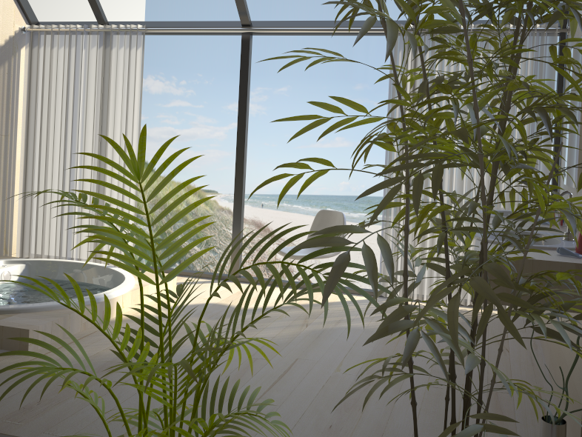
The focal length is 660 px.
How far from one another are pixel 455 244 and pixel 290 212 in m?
14.3

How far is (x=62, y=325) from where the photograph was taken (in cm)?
377

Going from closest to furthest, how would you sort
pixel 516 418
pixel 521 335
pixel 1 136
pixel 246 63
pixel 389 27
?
pixel 389 27 → pixel 516 418 → pixel 521 335 → pixel 246 63 → pixel 1 136

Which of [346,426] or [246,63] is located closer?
[346,426]

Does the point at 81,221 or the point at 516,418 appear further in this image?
the point at 81,221

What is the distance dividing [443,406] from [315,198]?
12677mm

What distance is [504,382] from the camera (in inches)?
42.7

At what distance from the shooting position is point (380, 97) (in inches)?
597

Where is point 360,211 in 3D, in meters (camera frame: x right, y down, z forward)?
(1.66, -0.17, 15.53)

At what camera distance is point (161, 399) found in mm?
1465

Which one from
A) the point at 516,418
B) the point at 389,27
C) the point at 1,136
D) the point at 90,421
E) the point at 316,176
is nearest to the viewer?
the point at 389,27

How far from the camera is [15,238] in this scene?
19.7 ft

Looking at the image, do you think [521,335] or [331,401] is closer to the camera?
[331,401]

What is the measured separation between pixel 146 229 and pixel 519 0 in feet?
47.3

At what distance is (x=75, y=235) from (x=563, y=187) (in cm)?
398

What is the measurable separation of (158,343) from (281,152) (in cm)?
1198

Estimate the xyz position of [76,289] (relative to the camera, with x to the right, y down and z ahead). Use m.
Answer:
(-0.44, 0.14, 1.37)

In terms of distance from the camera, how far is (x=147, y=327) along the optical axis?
1.71 metres

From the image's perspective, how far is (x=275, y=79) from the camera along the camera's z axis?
15.3 m

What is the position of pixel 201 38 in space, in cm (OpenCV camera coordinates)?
(-208, -414, 1490)

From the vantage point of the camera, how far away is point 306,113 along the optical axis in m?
15.4

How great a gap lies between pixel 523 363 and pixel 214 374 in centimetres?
170

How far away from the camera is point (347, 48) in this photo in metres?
15.2
